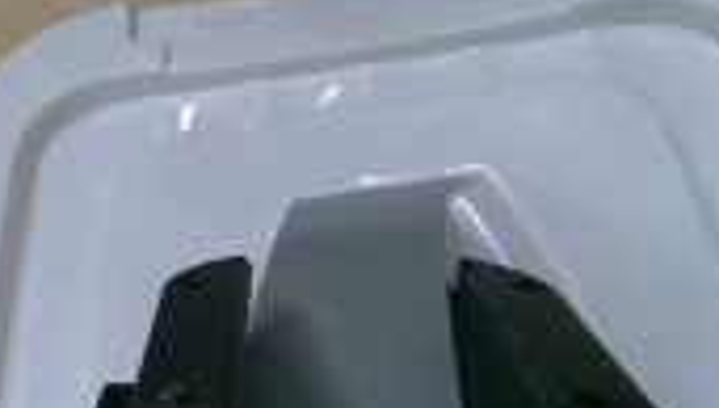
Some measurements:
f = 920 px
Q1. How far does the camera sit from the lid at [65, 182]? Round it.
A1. I'd say 17 cm.

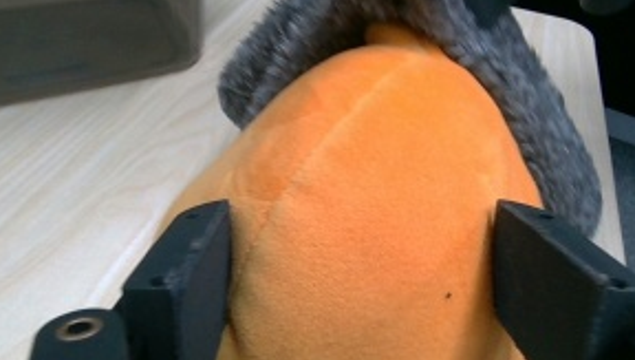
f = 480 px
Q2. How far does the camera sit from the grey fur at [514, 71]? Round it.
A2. I'd say 15 cm.

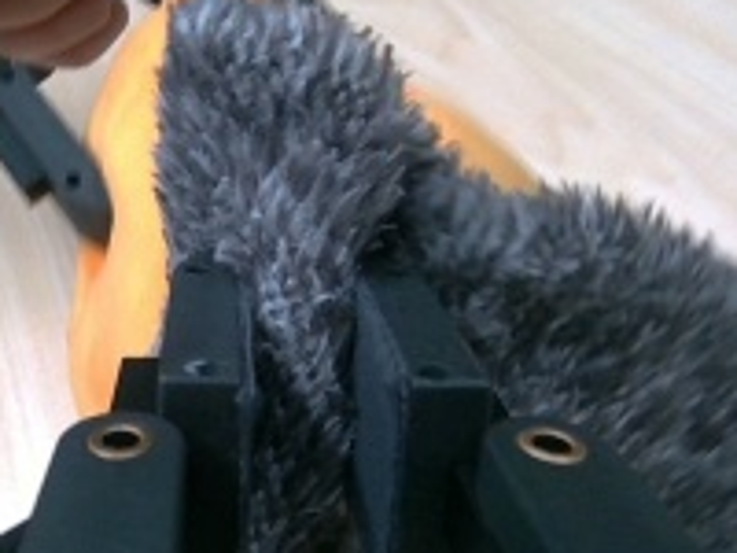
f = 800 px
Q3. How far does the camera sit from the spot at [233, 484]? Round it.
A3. I'd say 7 cm.

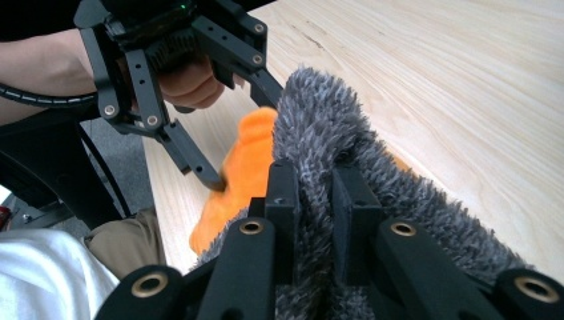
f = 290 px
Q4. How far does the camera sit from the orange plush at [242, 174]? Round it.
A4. I'd say 13 cm.

